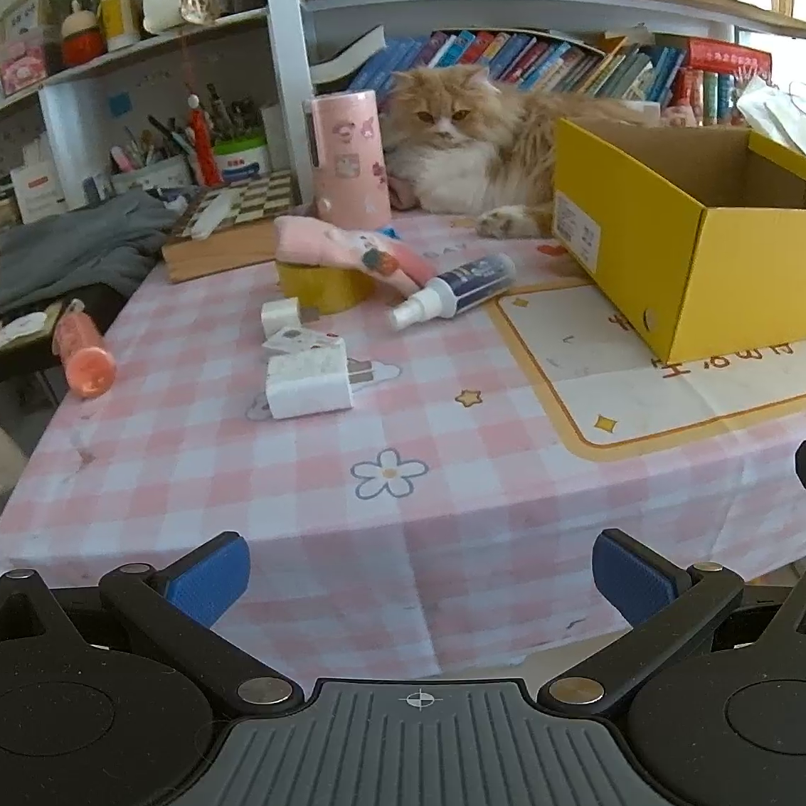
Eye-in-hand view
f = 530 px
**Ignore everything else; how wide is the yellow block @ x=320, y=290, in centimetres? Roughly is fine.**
4 centimetres

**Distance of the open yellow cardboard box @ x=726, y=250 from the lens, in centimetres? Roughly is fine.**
27 centimetres

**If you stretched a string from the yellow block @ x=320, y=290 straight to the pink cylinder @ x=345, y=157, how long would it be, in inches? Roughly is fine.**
8 inches

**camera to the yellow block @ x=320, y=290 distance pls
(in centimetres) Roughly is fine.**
42 centimetres

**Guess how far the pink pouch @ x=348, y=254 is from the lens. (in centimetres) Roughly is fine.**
40 centimetres

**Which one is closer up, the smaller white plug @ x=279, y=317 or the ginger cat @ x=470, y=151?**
the smaller white plug

